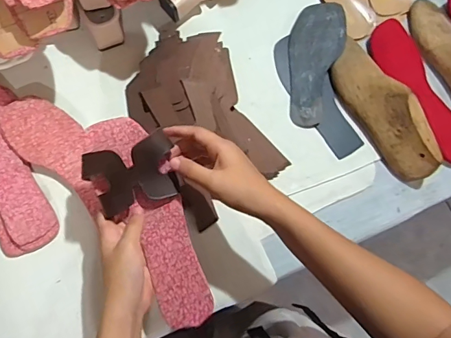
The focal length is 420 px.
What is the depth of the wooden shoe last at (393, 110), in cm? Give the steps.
Opposite edges: (345, 43), (436, 170)
True size ≈ 22.3 cm
Size in pixels = √((436 − 345)² + (170 − 43)²) = 156 px
Depth = focal length × true size ÷ size in pixels = 420 × 22.3 ÷ 156 = 60.0 cm
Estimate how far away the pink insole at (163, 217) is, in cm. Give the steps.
Opposite edges: (109, 121), (199, 325)
True size ≈ 24.7 cm
Size in pixels = √((199 − 109)² + (325 − 121)²) = 223 px
Depth = focal length × true size ÷ size in pixels = 420 × 24.7 ÷ 223 = 46.5 cm
